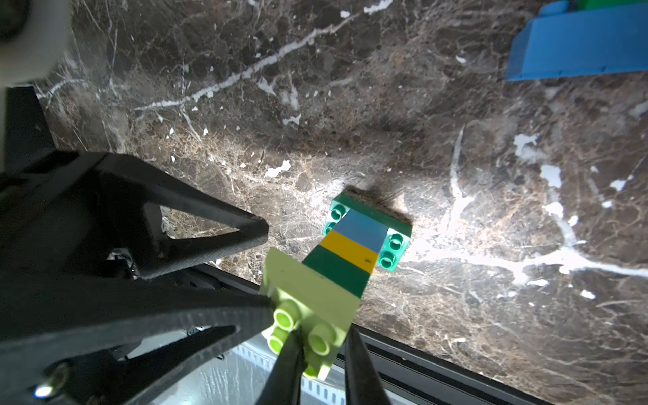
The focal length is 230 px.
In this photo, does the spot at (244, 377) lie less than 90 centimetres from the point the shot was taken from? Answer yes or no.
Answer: yes
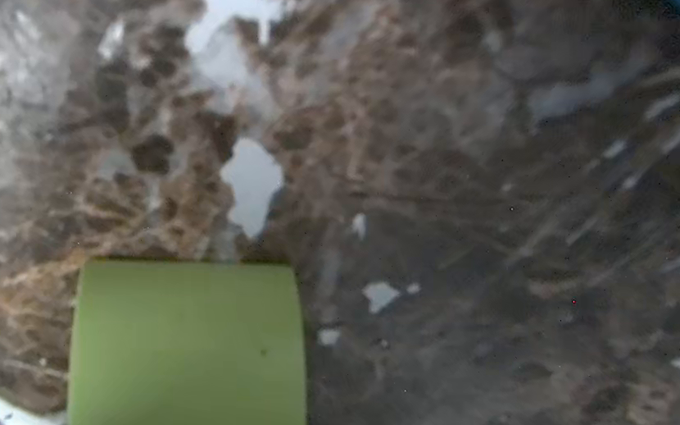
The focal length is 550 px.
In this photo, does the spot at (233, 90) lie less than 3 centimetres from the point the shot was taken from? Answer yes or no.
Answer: no
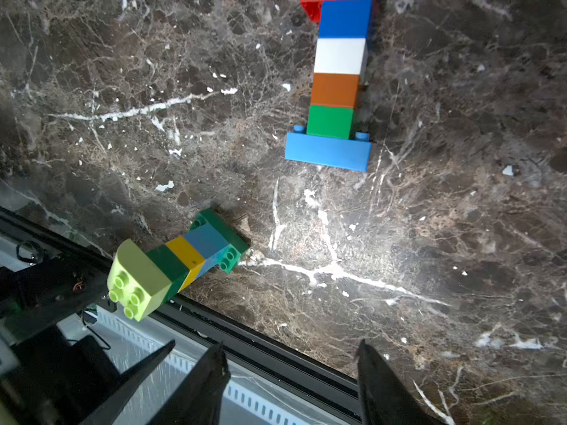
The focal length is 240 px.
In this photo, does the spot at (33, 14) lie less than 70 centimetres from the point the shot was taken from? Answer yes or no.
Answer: yes
